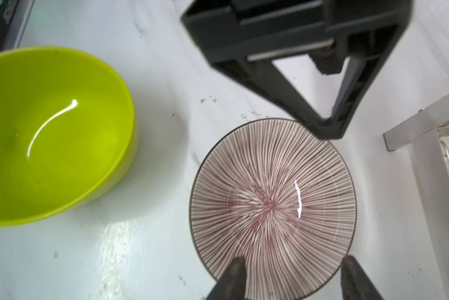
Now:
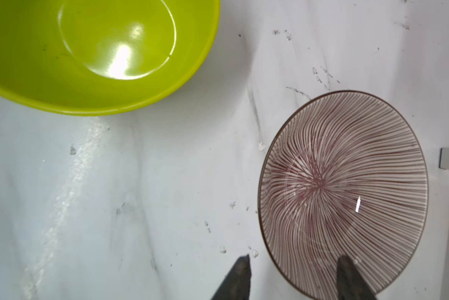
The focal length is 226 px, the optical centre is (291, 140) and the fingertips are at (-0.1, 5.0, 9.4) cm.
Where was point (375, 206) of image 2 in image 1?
[320, 206]
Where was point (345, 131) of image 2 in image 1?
[275, 153]
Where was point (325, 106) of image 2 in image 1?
[237, 141]
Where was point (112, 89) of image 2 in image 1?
[75, 191]
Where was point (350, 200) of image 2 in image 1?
[301, 210]
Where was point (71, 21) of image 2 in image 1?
[37, 155]
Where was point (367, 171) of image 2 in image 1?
[307, 178]
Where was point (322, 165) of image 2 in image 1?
[268, 189]
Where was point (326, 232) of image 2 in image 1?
[286, 245]
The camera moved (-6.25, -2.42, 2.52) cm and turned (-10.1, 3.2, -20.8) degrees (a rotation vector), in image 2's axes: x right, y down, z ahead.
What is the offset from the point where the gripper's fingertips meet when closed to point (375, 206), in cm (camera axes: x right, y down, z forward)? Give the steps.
In image 1: (320, 206)
Lens distortion: small
With the camera's turn undone = (320, 206) rotated by (10.1, -3.2, 20.8) degrees = (289, 169)
Disparity in x = 289 − 375 = -86 px
Pixels from centre = 289 − 291 = -2 px
Depth = (focal length × move right − pixels from centre × move ahead) ÷ disparity = (226 × (-6.25) − (-2) × 2.52) ÷ (-86) = (-1412.5 − (-5.04)) ÷ (-86) = -1407.46 ÷ (-86) = 16.4 cm
Right of the camera ≈ 6.1 cm
Down from the camera ≈ 4.4 cm
Offset = (right, down, depth) − fingertips = (6.1, 4.4, 16.4) − (-0.1, 5.0, 9.4) = (6.2, -0.6, 7.0) cm
Between the fingers? no
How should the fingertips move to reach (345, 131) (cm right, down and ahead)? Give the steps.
In image 1: (275, 153)
Lens distortion: small
With the camera's turn undone = (275, 153) rotated by (10.1, -3.2, 20.8) degrees = (266, 105)
Disparity in x = 266 − 345 = -79 px
Pixels from centre = 266 − 291 = -25 px
Depth = (focal length × move right − pixels from centre × move ahead) ÷ disparity = (226 × (-6.25) − (-25) × 2.52) ÷ (-79) = (-1412.5 − (-63)) ÷ (-79) = -1349.5 ÷ (-79) = 17.1 cm
Right of the camera = (x − centre x) × depth ÷ focal length = (345 − 291) × 17.1 ÷ 226 = 4.1 cm
Down from the camera = (y − centre y) × depth ÷ focal length = (131 − 140) × 17.1 ÷ 226 = -0.7 cm
Offset = (right, down, depth) − fingertips = (4.1, -0.7, 17.1) − (-0.1, 5.0, 9.4) = (4.2, -5.7, 7.7) cm
Between the fingers? no
